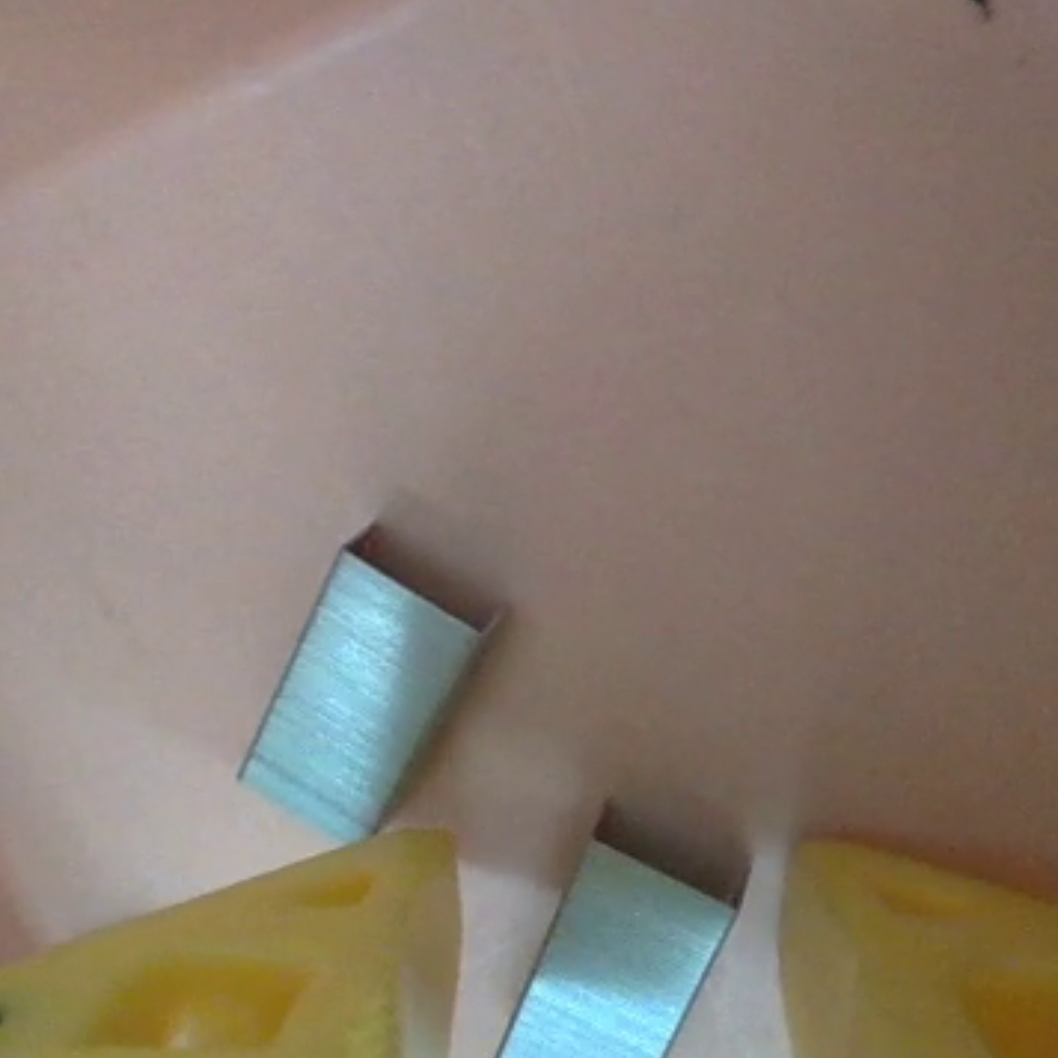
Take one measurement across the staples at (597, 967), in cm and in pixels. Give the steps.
Actual size ≈ 1.2 cm
Edges: (546, 942), (687, 1013)
Size in pixels = √((687 − 546)² + (1013 − 942)²) = 158 px
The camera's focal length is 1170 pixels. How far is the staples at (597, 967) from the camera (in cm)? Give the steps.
Depth = focal length × actual size / size in pixels = 1170 × 1.2 / 158 = 8.9 cm
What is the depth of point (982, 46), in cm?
7.0
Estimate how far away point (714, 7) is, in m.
0.074
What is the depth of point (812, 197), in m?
0.075
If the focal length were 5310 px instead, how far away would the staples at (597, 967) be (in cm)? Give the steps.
Depth = focal length × actual size / size in pixels = 5310 × 1.2 / 158 = 40.3 cm
